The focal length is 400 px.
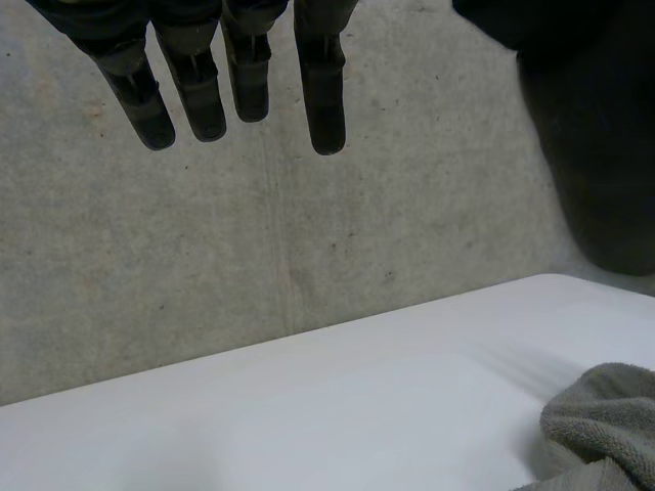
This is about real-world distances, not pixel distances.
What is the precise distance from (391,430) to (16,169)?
59.6 cm

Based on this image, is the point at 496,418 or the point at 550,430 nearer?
the point at 550,430

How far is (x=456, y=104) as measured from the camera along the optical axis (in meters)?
0.79

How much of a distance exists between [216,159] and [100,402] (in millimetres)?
397

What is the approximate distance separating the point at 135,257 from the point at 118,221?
0.06m

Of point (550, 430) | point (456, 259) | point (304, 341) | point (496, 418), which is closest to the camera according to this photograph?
point (550, 430)

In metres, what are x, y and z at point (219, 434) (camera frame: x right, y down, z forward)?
(-0.127, 0.216, 0.464)

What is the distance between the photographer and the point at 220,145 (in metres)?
0.64

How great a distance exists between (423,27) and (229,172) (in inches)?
17.61

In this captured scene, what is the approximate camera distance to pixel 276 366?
2.041 ft

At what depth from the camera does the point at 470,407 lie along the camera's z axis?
18.27 inches

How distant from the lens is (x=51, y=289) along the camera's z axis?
587 mm

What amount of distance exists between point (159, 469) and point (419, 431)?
0.906 feet

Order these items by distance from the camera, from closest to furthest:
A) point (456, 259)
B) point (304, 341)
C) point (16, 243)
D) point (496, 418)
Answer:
1. point (496, 418)
2. point (16, 243)
3. point (304, 341)
4. point (456, 259)

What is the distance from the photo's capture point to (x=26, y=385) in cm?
59.5

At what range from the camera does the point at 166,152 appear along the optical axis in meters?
0.61

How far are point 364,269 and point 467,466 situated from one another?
1.438 ft

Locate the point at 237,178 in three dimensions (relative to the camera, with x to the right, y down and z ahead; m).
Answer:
(-0.148, -0.116, 0.659)

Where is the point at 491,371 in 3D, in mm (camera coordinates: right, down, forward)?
(220, 166, 540)

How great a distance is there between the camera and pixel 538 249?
93.7 cm

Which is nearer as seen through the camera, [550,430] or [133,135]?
[550,430]

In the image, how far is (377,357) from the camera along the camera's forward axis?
0.61m

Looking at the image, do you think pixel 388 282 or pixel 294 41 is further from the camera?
pixel 388 282
